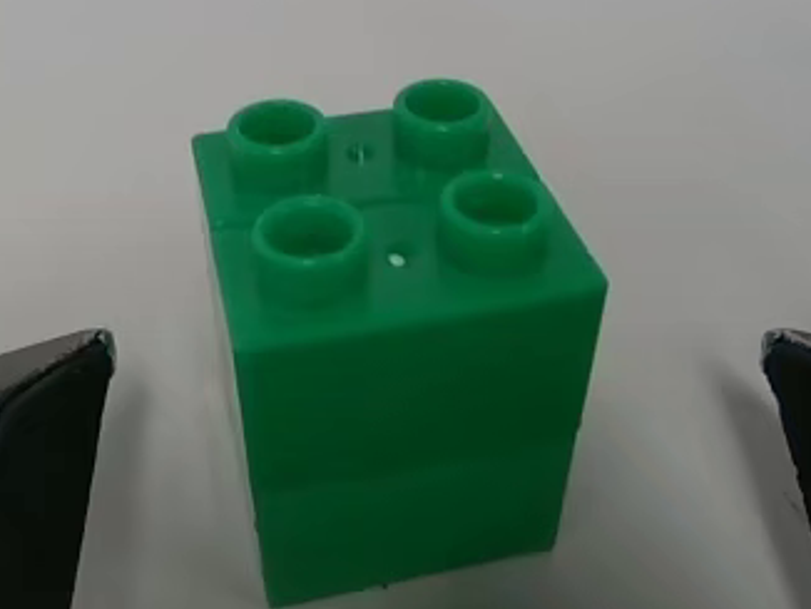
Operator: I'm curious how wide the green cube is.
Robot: 3.1 cm.
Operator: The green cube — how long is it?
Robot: 4.7 cm.
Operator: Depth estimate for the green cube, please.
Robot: 8.2 cm.
